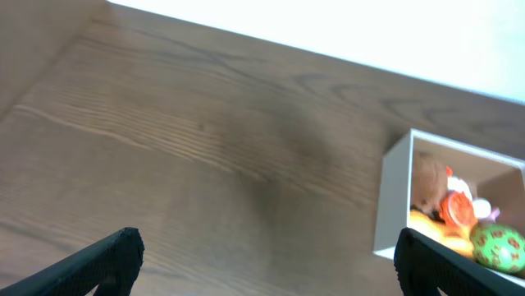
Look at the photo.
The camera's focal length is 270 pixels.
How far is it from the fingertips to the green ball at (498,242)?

44 cm

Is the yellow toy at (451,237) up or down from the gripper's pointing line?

down

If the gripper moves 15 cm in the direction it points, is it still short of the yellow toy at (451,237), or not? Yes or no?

yes

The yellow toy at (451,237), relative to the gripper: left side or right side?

right

